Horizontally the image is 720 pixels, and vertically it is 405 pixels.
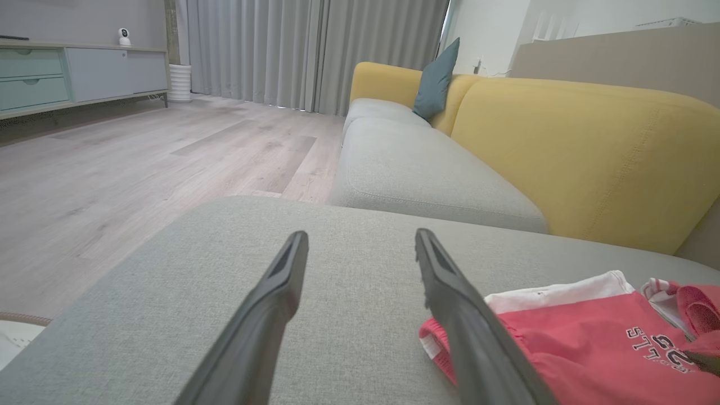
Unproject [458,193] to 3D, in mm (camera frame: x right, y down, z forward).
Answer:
(253, -54, 705)

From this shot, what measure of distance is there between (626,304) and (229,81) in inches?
160.69

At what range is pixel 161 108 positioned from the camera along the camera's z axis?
2.492m

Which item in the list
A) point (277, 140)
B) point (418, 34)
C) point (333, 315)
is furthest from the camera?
point (418, 34)

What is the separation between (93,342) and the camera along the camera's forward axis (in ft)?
0.715

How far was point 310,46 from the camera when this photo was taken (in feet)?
10.592

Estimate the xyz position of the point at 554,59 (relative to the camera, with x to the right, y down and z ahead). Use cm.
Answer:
(93.2, -74.6, 127.6)

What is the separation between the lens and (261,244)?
35.4 centimetres

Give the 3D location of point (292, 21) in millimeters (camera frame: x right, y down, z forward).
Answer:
(-779, -2248, 3129)

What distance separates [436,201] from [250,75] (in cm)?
355.6

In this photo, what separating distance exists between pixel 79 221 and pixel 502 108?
1.644 metres

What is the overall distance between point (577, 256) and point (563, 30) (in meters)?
1.736

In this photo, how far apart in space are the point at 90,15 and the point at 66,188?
1836 mm

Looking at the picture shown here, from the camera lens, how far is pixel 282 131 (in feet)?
7.874

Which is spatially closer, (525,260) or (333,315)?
(333,315)

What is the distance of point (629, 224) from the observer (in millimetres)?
618

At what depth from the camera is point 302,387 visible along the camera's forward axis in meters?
0.206

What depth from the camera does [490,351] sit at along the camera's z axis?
0.061m

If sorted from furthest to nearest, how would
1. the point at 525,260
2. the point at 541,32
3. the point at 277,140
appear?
the point at 277,140 → the point at 541,32 → the point at 525,260

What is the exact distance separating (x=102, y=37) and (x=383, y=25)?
2710 millimetres

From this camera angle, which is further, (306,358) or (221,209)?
(221,209)

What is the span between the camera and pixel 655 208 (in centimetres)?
59.4

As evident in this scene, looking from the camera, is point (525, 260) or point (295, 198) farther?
point (295, 198)
